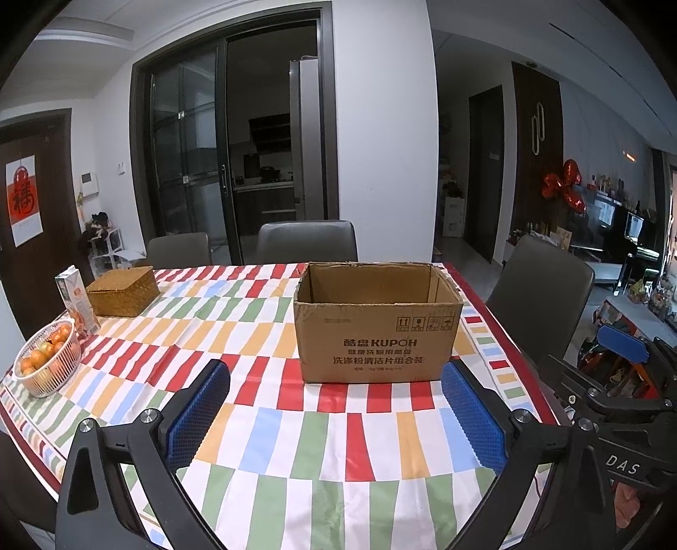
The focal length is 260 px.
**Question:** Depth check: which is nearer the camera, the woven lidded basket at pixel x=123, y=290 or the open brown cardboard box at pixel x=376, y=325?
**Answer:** open brown cardboard box

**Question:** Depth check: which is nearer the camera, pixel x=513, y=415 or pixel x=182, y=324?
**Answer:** pixel x=513, y=415

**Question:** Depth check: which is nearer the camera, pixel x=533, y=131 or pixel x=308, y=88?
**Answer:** pixel x=308, y=88

